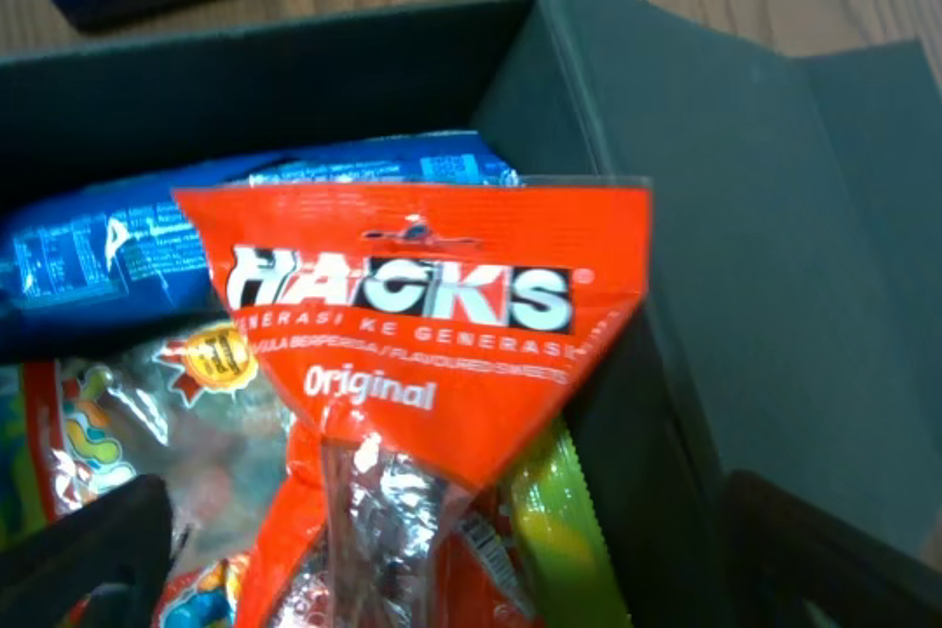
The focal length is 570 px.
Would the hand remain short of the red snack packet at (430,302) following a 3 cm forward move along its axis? yes
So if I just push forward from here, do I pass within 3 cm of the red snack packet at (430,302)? yes
